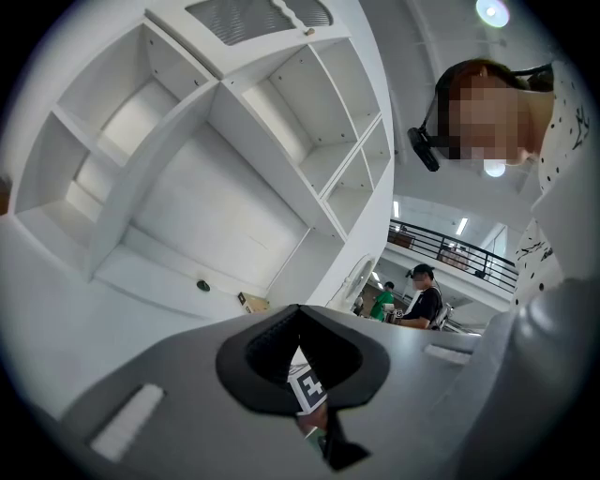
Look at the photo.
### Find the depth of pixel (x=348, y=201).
0.723 m

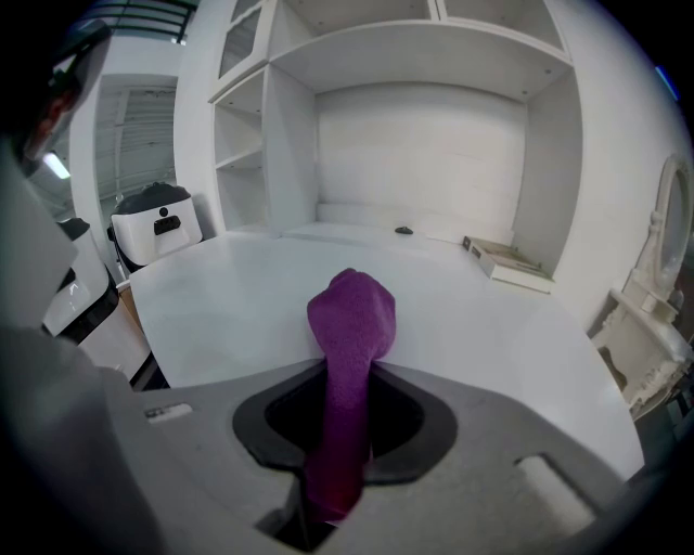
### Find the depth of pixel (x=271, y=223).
0.412 m

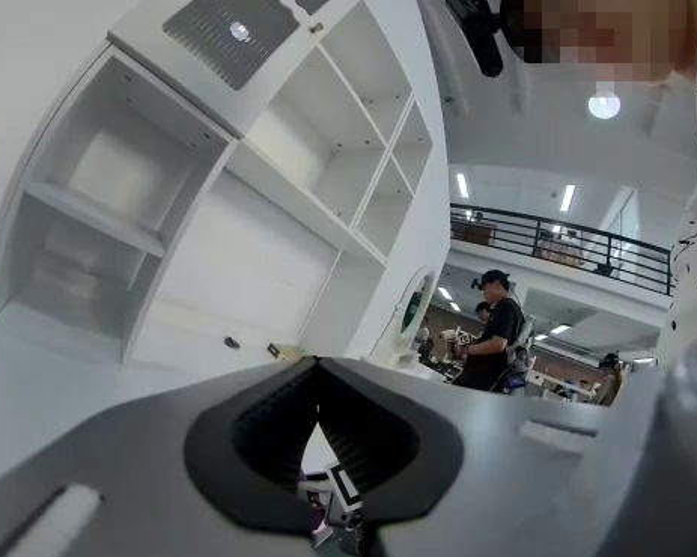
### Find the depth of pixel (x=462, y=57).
2.856 m

